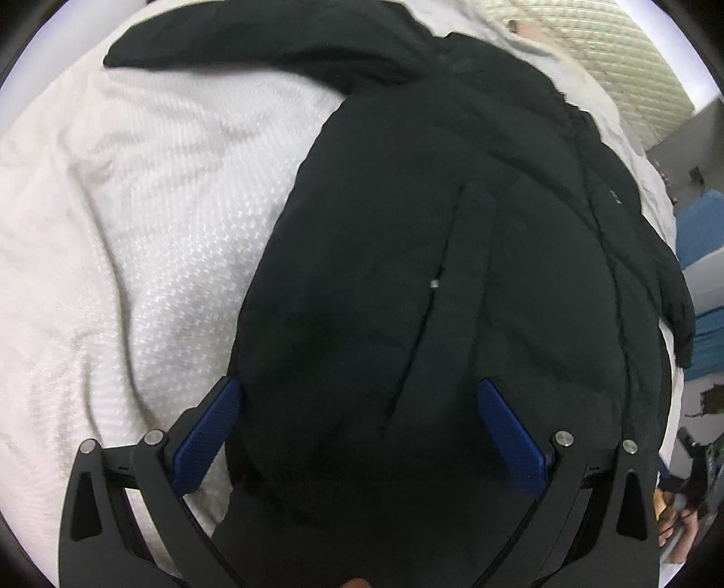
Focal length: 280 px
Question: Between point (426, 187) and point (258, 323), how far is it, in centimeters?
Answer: About 10.9 cm.

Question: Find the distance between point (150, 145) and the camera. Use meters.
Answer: About 0.161 m.

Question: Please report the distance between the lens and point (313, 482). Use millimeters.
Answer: About 92 mm.

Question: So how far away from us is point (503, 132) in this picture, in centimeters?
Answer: About 18.2 cm.

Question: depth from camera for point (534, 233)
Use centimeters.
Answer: About 14.7 cm.

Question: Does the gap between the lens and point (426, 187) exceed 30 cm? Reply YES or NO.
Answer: NO.

